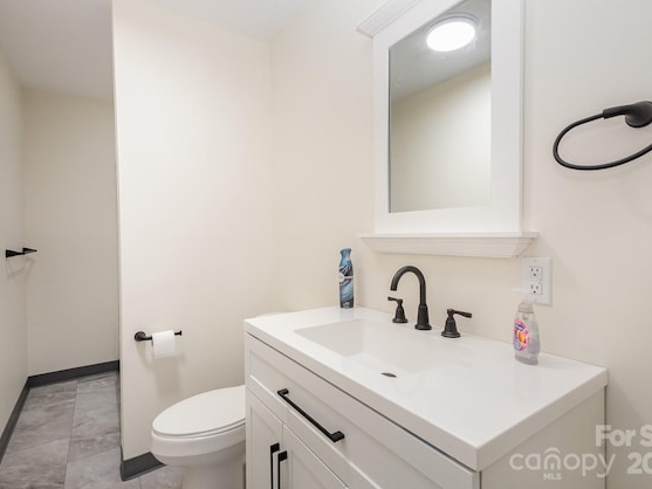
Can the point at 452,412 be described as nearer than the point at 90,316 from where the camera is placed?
Yes

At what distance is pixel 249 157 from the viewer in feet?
7.29

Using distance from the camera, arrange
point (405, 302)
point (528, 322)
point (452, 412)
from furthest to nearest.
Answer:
point (405, 302), point (528, 322), point (452, 412)

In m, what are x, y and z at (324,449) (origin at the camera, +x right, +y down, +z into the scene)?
(0.00, 0.51, 0.85)

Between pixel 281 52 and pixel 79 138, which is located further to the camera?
pixel 79 138

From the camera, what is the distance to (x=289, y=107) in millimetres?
2083

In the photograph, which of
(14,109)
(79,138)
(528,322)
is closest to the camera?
(528,322)

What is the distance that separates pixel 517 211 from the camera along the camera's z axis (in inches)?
37.0

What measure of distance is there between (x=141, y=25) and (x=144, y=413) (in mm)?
2057

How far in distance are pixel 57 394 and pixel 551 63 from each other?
3.75m

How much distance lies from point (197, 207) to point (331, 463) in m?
1.61

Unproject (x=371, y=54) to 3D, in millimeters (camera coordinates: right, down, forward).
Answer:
(197, -810, 1449)

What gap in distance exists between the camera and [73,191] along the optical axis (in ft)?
10.3

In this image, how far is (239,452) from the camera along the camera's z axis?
1.49 meters

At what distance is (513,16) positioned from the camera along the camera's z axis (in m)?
0.94

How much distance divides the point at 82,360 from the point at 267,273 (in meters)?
2.17

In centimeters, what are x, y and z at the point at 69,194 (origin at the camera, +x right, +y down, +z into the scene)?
(-224, -44, 312)

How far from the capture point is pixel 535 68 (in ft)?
2.99

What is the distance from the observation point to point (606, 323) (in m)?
0.79

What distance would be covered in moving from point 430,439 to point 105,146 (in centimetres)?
365

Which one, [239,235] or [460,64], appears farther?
[239,235]

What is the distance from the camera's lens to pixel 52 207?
10.0ft

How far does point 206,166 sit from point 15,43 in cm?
158
